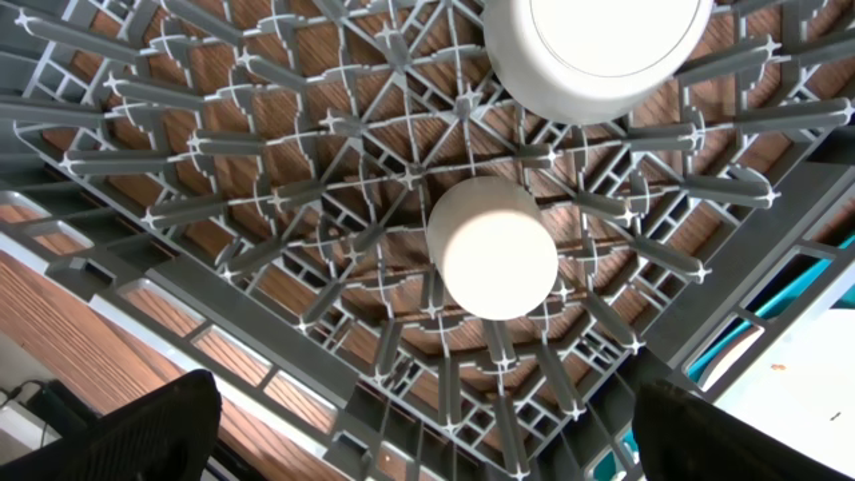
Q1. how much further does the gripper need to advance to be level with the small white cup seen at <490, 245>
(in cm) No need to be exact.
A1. 12 cm

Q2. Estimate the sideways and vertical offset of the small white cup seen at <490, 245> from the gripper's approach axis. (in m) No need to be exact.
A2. right 0.03 m and down 0.02 m

